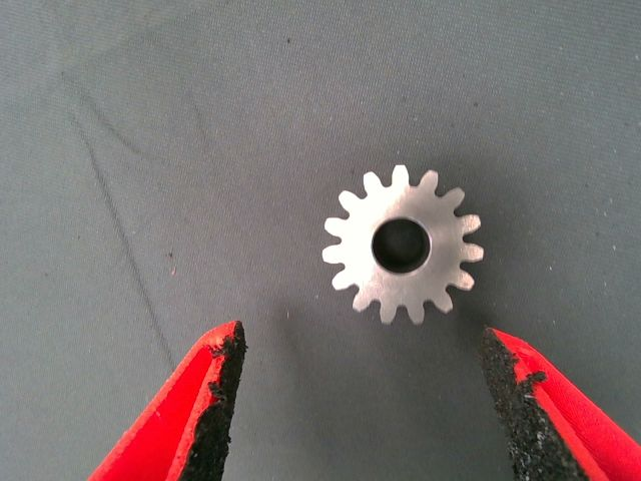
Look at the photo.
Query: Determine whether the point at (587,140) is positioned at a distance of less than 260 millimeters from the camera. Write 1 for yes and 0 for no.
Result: 1
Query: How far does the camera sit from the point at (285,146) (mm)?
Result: 125
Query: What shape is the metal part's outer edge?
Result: It is round with teeth all the way around.
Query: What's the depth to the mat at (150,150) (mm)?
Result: 132
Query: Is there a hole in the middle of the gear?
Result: Yes, there is.
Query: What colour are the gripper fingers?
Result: Red and black.
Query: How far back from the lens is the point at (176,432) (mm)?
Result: 64
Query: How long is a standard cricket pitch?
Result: 22 yards, about 20 metres.
